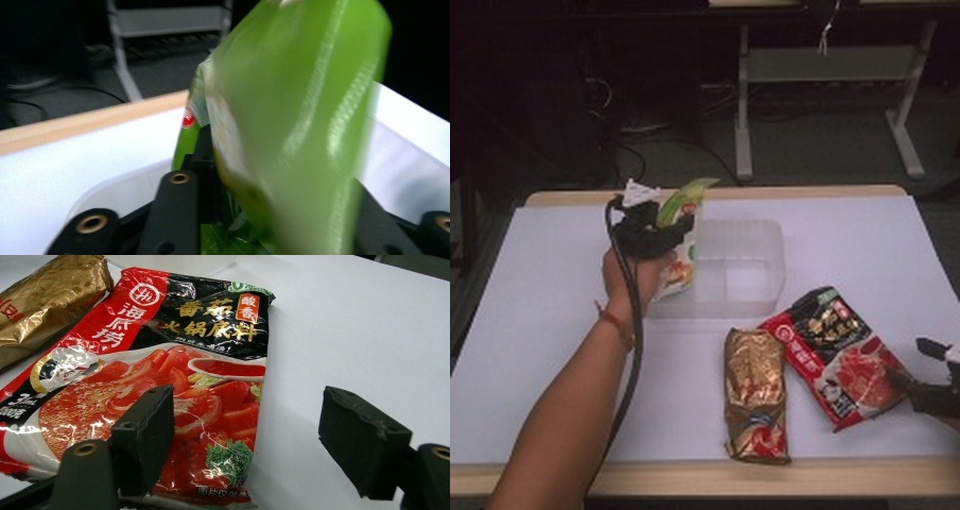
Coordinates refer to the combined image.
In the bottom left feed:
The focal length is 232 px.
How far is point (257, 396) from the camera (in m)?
0.134
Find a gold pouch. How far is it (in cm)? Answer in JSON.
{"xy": [47, 298], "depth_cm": 17.0}
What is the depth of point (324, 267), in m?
0.320
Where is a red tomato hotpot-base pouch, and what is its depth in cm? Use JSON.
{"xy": [175, 361], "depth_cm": 14.1}
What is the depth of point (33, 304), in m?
0.168
